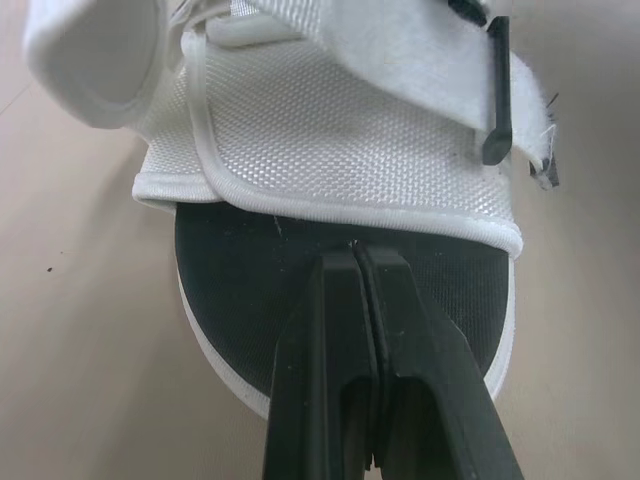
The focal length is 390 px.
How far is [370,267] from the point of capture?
7.9 centimetres

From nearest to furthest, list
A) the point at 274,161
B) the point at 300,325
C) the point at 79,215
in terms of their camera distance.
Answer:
the point at 300,325 < the point at 274,161 < the point at 79,215

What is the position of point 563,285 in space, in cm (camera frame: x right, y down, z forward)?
(6.7, 1.3, 10.8)

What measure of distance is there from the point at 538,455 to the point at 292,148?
8.7 cm

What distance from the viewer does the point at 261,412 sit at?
0.094m

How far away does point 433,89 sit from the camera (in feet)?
0.257

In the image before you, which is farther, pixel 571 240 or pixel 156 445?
pixel 571 240

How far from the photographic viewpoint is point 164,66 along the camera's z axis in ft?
0.344

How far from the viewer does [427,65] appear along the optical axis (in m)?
0.078

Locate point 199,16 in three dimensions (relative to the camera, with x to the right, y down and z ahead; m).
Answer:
(-0.031, -0.057, 0.099)

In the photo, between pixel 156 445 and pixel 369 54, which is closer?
pixel 369 54

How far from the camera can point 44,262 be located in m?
0.142

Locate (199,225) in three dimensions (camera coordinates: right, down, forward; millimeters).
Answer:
(-34, -4, 109)

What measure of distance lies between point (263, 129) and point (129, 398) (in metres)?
0.079

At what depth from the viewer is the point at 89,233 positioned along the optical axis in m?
0.148

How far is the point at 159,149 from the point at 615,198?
13.9 cm

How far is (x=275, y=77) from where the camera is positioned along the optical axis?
97mm

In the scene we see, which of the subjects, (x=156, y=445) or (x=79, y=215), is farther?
(x=79, y=215)

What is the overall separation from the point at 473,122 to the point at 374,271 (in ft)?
0.124

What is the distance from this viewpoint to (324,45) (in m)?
0.072

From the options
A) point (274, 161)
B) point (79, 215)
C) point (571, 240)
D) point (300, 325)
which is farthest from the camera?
point (79, 215)

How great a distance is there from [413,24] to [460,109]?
1.9 cm

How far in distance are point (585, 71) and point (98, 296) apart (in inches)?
8.40
